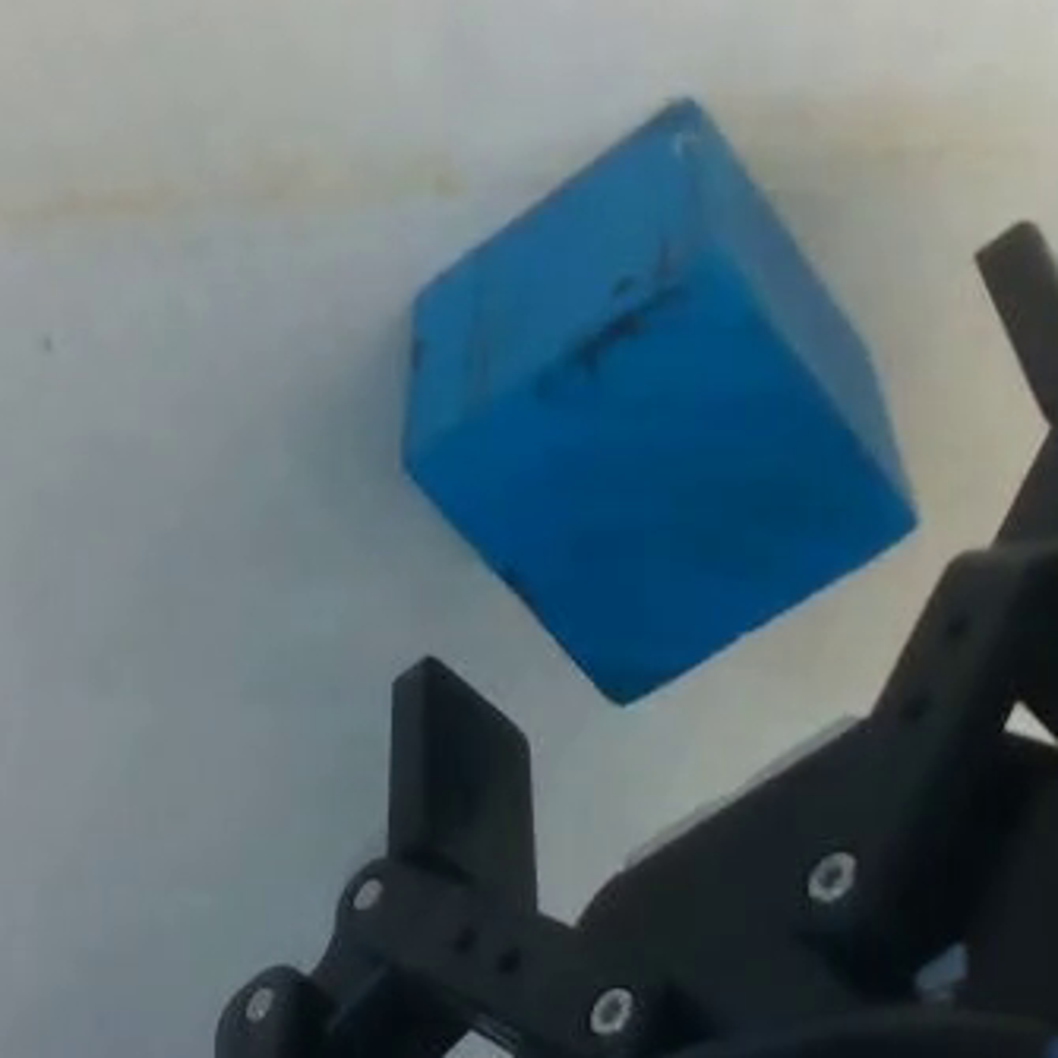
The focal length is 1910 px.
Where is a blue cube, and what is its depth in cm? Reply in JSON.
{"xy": [652, 446], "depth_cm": 23.7}
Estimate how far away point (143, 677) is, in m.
0.326
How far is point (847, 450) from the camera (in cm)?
23.6
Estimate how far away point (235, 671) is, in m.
0.325
